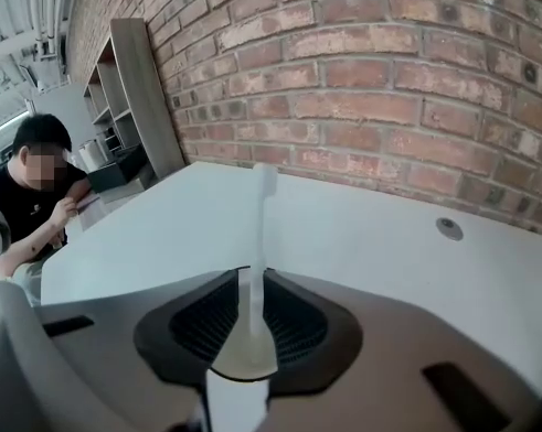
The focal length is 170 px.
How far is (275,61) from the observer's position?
25.1 cm

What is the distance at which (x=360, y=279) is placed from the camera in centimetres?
21.5

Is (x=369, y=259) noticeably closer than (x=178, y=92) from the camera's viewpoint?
Yes

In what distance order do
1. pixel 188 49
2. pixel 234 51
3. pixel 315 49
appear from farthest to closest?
pixel 188 49 > pixel 234 51 > pixel 315 49

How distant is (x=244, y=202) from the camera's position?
0.357 metres

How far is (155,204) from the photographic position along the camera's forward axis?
37.6cm

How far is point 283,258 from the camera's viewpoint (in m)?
0.252

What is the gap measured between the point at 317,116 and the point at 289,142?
0.289ft

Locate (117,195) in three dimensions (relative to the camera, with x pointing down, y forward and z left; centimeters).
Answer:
(-5.7, 44.5, 54.0)

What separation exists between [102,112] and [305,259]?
1047 mm

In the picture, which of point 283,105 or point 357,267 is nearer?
point 357,267

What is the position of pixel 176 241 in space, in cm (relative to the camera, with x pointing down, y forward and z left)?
(5.3, 28.4, 17.5)

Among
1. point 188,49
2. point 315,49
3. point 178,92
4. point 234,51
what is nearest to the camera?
point 315,49

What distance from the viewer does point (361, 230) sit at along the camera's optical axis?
0.273m

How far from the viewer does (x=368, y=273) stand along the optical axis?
21.8 cm

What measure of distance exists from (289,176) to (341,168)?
127mm

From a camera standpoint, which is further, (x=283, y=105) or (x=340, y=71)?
(x=283, y=105)

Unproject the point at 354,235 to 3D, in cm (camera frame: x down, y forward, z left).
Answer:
(3.3, 26.9, -13.8)

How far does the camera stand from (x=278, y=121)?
1.113ft

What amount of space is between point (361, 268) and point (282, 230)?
13.6cm

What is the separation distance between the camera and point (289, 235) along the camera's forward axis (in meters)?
0.284

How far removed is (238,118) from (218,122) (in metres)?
0.082

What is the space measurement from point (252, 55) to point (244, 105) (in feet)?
0.383
